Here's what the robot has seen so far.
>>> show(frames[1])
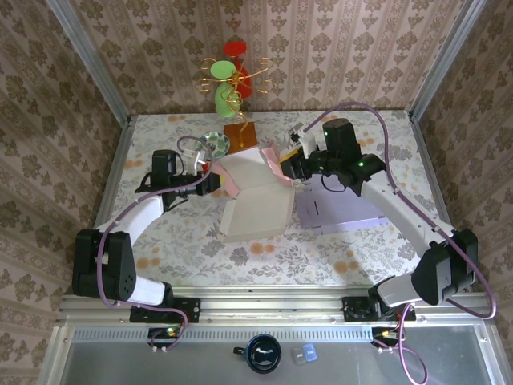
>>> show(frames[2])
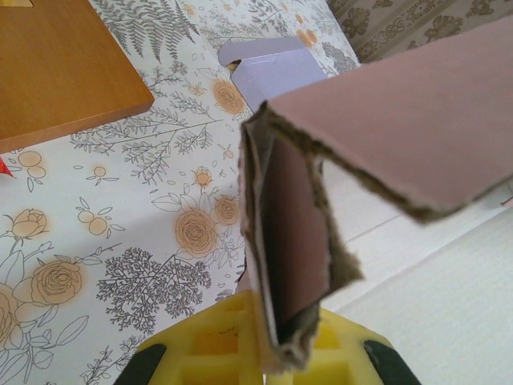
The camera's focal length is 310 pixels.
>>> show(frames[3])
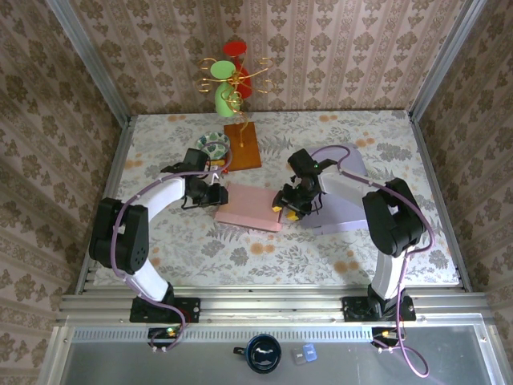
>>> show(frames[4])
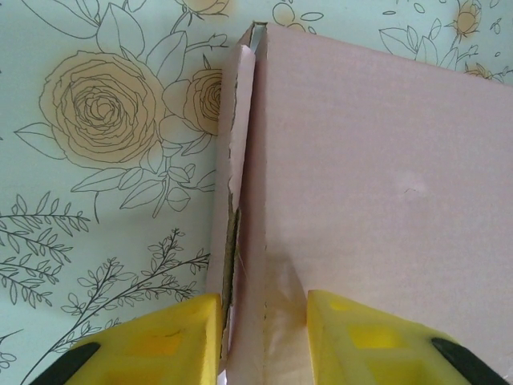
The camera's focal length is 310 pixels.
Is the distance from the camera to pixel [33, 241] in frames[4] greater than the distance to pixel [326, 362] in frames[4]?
Yes.

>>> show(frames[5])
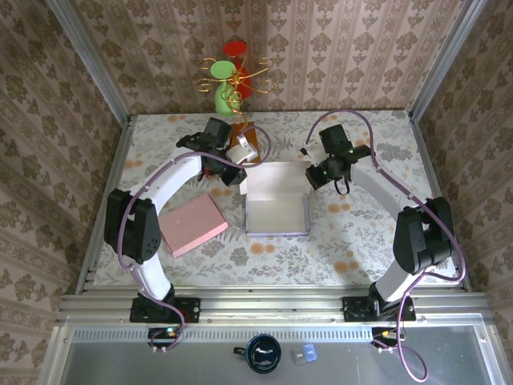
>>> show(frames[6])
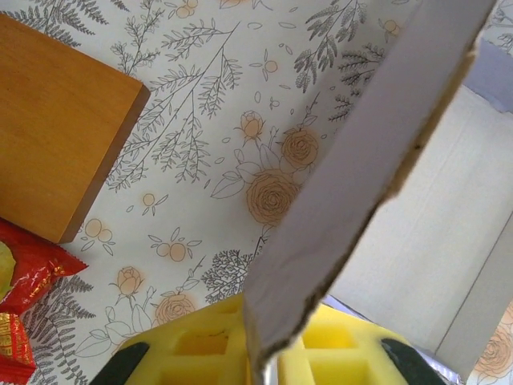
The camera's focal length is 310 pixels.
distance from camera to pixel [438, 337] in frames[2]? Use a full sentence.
Relative to the camera, pixel [438, 337] in frames[2] sits at a depth of 16.9cm.

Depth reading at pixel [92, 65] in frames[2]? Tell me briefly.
The depth of pixel [92, 65] in frames[2] is 24.0cm.

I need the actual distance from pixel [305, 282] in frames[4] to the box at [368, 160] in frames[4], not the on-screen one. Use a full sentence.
The Euclidean distance from pixel [305, 282] in frames[4] to the box at [368, 160] in frames[4] measures 4.8cm.

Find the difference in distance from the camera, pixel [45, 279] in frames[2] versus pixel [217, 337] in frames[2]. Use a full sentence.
The additional distance from the camera to pixel [45, 279] in frames[2], beyond pixel [217, 337] in frames[2], is 11.4cm.

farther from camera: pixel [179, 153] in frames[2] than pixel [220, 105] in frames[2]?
No.

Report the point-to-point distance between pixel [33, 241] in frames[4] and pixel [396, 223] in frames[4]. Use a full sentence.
Going straight from pixel [33, 241] in frames[4] to pixel [396, 223] in frames[4] covers 13.2cm.

